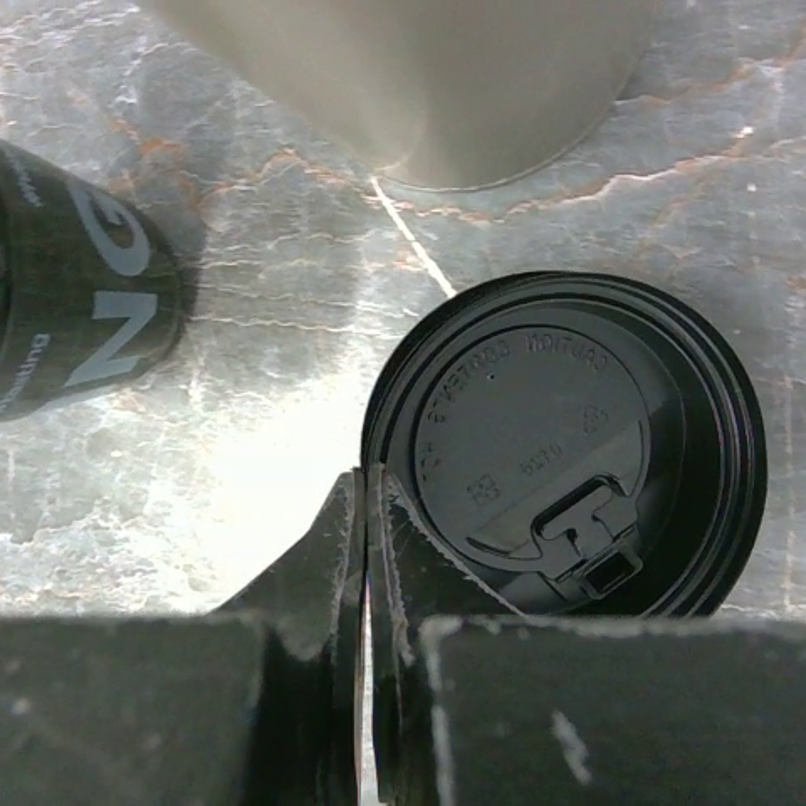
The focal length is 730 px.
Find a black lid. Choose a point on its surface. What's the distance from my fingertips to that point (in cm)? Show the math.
Where the fingertips would meet: at (368, 487), depth ~ 15.0 cm
Black lid: at (565, 432), depth ~ 17.8 cm
Ahead = object depth - fingertip depth = 17.8 - 15.0 = 2.8 cm
Right of the fingertips ~ 4.8 cm
Down from the fingertips ~ -1.0 cm
Distance = sqrt(ahead**2 + right**2 + down**2) = sqrt(2.8**2 + 4.8**2 + (-1.0)**2) = 5.6 cm
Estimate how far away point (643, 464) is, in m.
0.176
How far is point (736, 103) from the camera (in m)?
0.187
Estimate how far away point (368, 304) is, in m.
0.222
